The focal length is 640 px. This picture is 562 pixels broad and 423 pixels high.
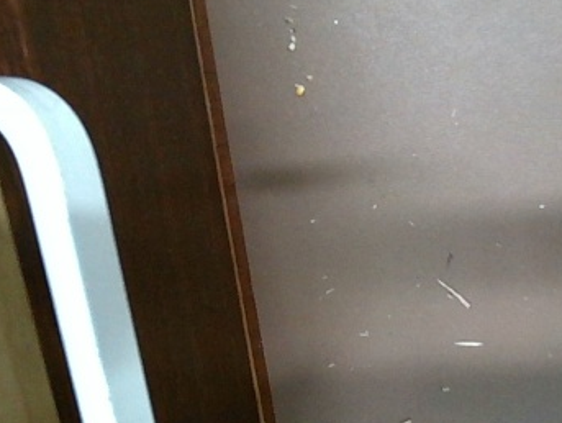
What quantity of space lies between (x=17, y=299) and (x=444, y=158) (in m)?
0.159

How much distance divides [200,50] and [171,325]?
0.362 ft

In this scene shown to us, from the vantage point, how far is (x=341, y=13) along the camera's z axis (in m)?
0.247

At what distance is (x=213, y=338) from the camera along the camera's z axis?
246 millimetres

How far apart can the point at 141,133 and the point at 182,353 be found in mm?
75

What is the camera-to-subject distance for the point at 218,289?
253mm

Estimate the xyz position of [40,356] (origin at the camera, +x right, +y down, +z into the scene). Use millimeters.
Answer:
(-55, 34, 154)

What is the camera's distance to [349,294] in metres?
0.267

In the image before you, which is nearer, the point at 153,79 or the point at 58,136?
the point at 58,136

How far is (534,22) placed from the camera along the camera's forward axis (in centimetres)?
22.2

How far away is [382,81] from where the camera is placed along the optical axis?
0.246 meters

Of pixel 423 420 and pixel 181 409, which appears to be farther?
pixel 423 420

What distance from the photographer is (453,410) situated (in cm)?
26.0

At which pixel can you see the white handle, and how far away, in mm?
[82,318], 125 mm

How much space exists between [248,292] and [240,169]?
0.053m

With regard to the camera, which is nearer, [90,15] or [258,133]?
[90,15]

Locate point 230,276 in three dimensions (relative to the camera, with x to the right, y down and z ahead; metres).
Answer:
(-0.020, 0.027, 0.263)

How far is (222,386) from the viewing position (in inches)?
9.74
